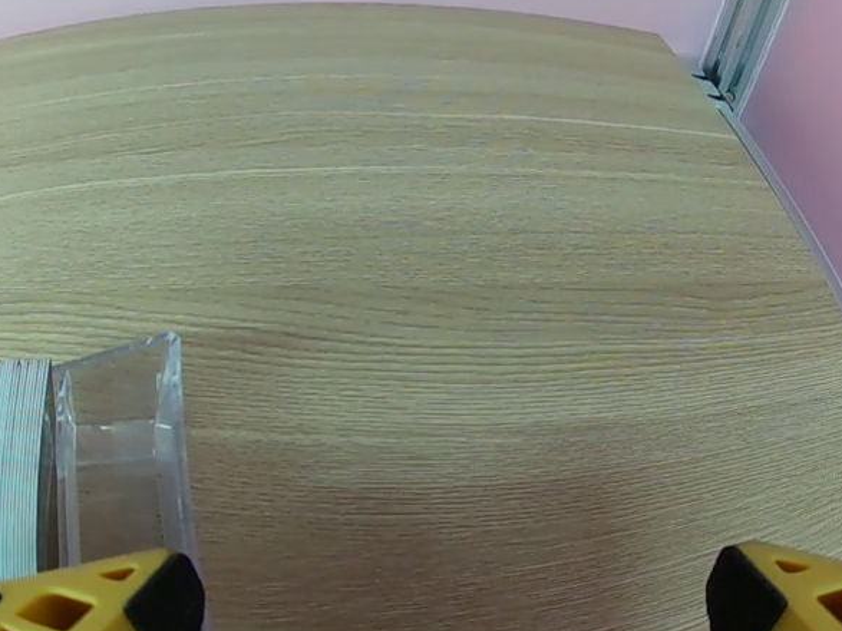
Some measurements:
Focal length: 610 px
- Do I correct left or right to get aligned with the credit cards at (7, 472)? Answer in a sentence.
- The side of the gripper that the credit cards at (7, 472) is on is the left.
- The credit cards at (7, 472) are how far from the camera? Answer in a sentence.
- The credit cards at (7, 472) appear at a camera distance of 101mm.
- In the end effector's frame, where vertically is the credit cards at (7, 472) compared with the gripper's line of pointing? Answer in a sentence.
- Relative to where the jaws point in the wrist view, the credit cards at (7, 472) are 3mm up.
